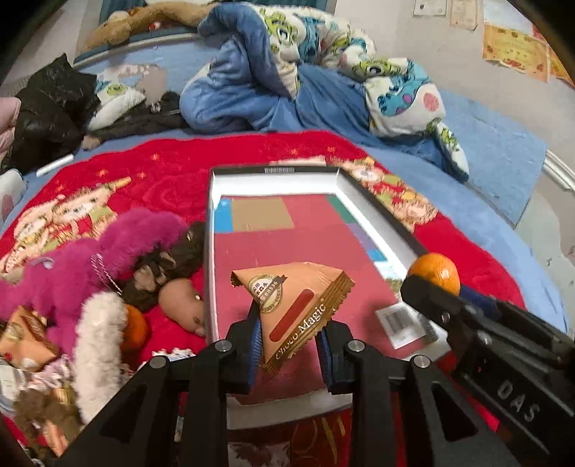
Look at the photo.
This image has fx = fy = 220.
Give a pixel on a brown furry toy, and its distance along the optical axis in cm.
=> column 165, row 266, 16.3 centimetres
Give a pixel on a rumpled blue quilt, and its distance along the optical axis in cm.
=> column 288, row 83, 60.9 centimetres
the depth at the spot at column 327, row 94?
=> 67.4 centimetres
